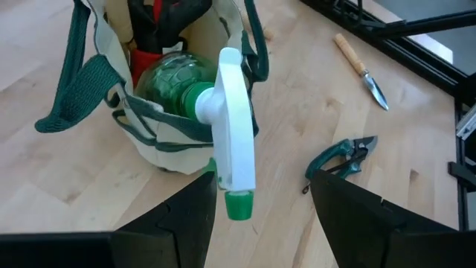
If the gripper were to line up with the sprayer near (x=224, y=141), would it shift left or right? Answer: Left.
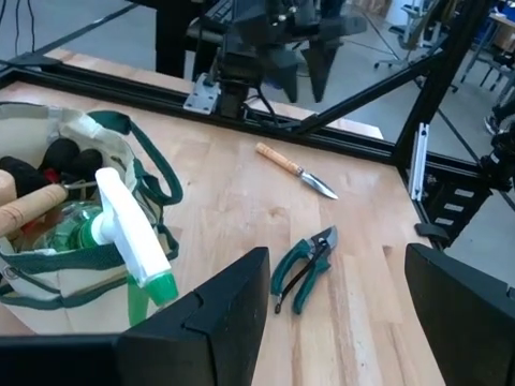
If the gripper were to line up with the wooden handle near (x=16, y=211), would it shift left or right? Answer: Left.
